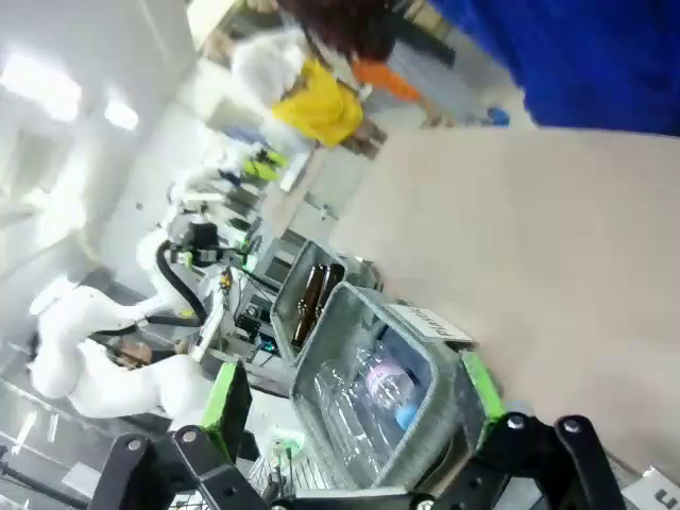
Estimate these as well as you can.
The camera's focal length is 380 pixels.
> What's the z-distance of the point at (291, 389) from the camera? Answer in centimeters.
60.7
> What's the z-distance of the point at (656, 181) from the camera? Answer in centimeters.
30.3
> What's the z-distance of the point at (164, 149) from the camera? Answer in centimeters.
474.6
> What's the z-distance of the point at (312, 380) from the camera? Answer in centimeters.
61.3
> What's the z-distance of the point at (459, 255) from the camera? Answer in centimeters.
55.2
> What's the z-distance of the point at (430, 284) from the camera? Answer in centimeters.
58.3
